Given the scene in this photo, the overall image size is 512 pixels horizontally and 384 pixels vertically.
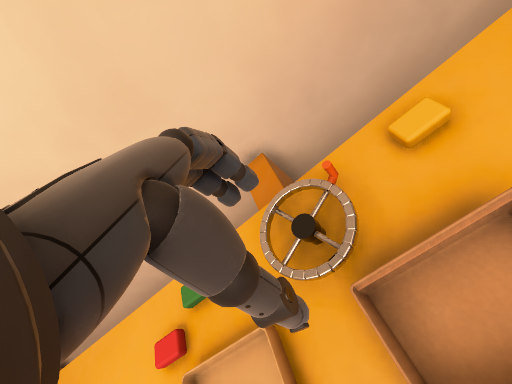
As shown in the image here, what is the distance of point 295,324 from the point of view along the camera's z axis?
4.38 inches

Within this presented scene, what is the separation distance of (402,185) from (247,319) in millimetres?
279

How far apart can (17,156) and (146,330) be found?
38.8 cm

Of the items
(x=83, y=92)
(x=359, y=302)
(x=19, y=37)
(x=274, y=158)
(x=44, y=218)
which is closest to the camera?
(x=44, y=218)

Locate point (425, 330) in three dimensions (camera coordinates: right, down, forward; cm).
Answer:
(16.2, 13.2, 22.4)

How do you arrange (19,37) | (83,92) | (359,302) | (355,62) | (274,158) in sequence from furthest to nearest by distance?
(274,158) > (355,62) > (83,92) > (19,37) > (359,302)

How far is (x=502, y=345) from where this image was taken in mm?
193

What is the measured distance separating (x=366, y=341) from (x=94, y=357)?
595 millimetres

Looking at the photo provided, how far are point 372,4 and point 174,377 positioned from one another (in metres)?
0.724

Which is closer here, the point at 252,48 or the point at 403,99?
the point at 403,99

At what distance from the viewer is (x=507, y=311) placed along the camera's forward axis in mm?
198

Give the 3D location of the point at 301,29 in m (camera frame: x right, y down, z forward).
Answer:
(0.080, -0.286, 0.412)

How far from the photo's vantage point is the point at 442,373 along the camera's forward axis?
206 millimetres

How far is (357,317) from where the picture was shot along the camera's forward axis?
26.3 cm

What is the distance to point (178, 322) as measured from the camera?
1.375ft

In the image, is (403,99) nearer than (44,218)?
No

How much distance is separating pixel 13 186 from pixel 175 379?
0.446 m

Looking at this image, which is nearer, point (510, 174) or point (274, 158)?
point (510, 174)

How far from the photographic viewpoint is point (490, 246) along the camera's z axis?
220 mm

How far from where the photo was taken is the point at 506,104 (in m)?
0.260

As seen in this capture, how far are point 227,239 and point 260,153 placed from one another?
508mm

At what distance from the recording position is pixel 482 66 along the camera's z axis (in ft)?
0.954

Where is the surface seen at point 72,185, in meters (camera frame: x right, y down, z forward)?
(-0.044, -0.002, 0.056)
